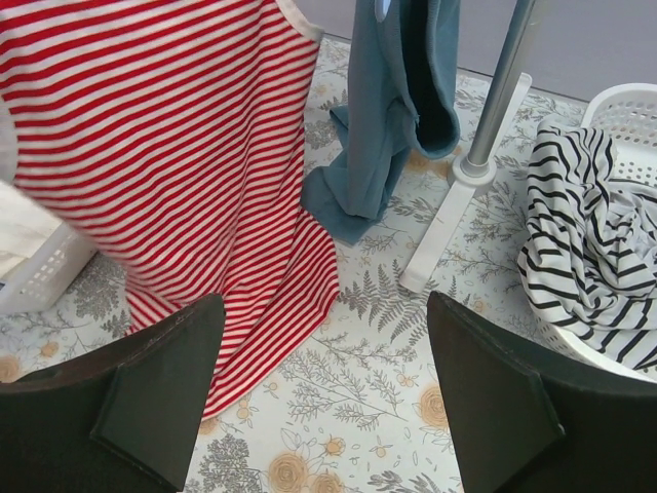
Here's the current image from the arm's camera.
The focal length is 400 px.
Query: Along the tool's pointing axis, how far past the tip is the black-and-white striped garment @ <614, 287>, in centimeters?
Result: 16.4 centimeters.
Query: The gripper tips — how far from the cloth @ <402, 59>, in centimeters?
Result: 19.1 centimeters.
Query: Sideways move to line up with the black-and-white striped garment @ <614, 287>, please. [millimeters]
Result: Right by 305 millimeters.
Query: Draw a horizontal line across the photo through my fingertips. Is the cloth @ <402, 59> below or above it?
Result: Above.
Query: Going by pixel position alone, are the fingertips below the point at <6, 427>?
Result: No.
